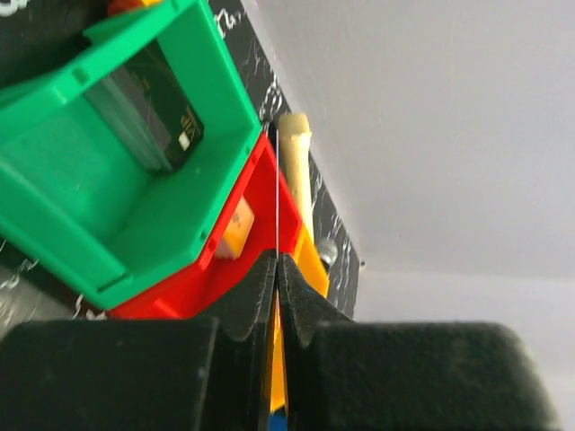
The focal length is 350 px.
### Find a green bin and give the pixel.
(108, 215)

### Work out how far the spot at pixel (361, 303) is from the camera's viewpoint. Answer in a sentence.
The spot at pixel (361, 303) has a depth from the camera of 37.8 in.

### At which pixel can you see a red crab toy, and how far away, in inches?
I can't see the red crab toy here.

